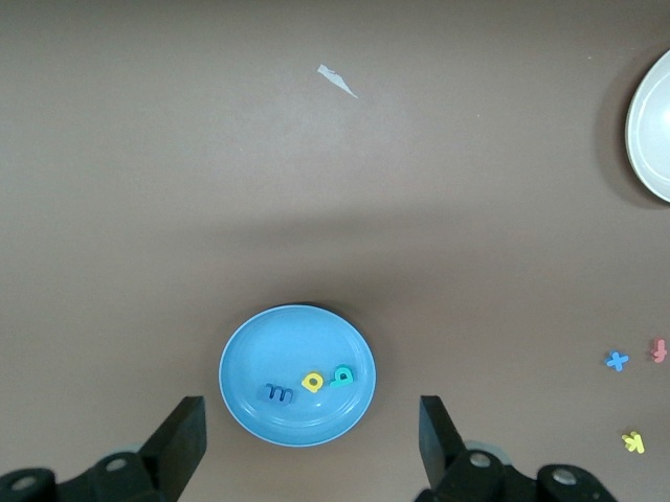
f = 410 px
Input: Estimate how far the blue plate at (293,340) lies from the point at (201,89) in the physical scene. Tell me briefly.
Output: They're about 32.1 cm apart.
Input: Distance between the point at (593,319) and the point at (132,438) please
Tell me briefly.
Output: 64.2 cm
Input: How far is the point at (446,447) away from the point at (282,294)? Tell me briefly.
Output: About 41.1 cm, straight-line.
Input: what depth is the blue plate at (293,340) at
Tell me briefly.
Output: It's 52.3 cm away.
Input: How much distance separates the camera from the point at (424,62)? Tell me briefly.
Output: Somewhere near 46.1 cm.
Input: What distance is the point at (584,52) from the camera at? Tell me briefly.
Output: Somewhere near 46.5 cm.
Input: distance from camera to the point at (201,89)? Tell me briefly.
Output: The point at (201,89) sits about 45.9 cm away.
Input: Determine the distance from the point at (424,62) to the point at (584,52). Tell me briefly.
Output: About 18.7 cm apart.
